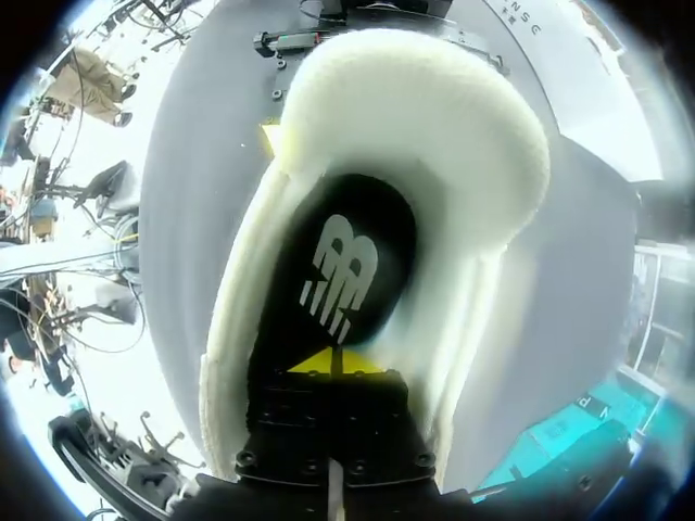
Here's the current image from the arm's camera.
How far does the camera sit from point 513,403? Measure in centimetres. Roughly is fine. Spell it out.
fifteen centimetres

depth of point 186,341
Measure in centimetres. Roughly is fine. Spell it out.
fourteen centimetres

How far does point 152,241 sit from point 182,305? Measure in centimetres. Roughly is fine. Spell it out.
six centimetres

How far back from the lens is point 217,281? Measure in centimetres. Roughly is fine. Spell it out.
fourteen centimetres

